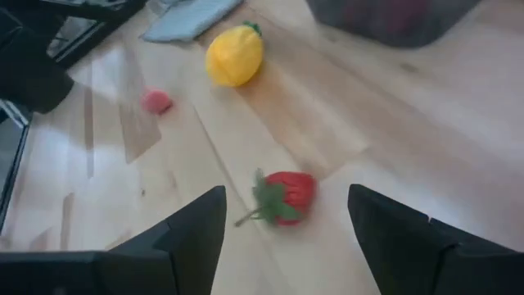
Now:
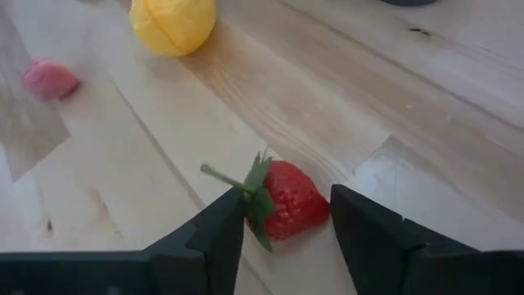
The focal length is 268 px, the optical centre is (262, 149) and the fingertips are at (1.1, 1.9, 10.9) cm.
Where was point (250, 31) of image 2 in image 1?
[287, 69]
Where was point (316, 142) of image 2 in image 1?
[316, 148]
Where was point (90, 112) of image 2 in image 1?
[176, 123]
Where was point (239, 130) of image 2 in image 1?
[266, 138]
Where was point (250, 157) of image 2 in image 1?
[271, 158]
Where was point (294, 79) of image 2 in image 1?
[310, 104]
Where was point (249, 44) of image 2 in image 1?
[284, 80]
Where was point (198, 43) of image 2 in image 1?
[247, 78]
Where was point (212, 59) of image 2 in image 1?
[257, 89]
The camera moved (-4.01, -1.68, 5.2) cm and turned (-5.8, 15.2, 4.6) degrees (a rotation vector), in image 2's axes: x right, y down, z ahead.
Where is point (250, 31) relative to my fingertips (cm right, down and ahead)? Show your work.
In image 1: (287, 69)
Lens distortion: small
Without the rotation = (287, 69) rotated by (5.8, -15.2, -4.6) degrees = (207, 38)
Shift in x = 207 - 250 = -43 px
Pixels from centre = 207 - 262 = -55 px
Depth = (focal length * move right - pixels from centre * move ahead) / shift = (268 * (-4.01) - (-55) * 5.2) / (-43) = (-1074.68 - (-286)) / (-43) = -788.68 / (-43) = 18.3 cm
Right of the camera = (x - centre x) * depth / focal length = (250 - 262) * 18.3 / 268 = -0.8 cm
Down from the camera = (y - centre y) * depth / focal length = (31 - 149) * 18.3 / 268 = -8.1 cm
From the fingertips = (right, down, depth) - fingertips = (-0.8, -8.1, 18.3) - (1.1, 1.9, 10.9) = (-1.9, -10.0, 7.4) cm
Between the fingers? no
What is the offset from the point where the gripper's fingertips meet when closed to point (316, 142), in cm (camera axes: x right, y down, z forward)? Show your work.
In image 1: (316, 148)
Lens distortion: small
Without the rotation = (316, 148) rotated by (5.8, -15.2, -4.6) degrees = (243, 119)
Shift in x = 243 - 316 = -73 px
Pixels from centre = 243 - 262 = -19 px
Depth = (focal length * move right - pixels from centre * move ahead) / shift = (268 * (-4.01) - (-19) * 5.2) / (-73) = (-1074.68 - (-98.8)) / (-73) = -975.88 / (-73) = 13.4 cm
Right of the camera = (x - centre x) * depth / focal length = (316 - 262) * 13.4 / 268 = 2.7 cm
Down from the camera = (y - centre y) * depth / focal length = (142 - 149) * 13.4 / 268 = -0.3 cm
From the fingertips = (right, down, depth) - fingertips = (2.7, -0.3, 13.4) - (1.1, 1.9, 10.9) = (1.6, -2.2, 2.5) cm
Between the fingers? no
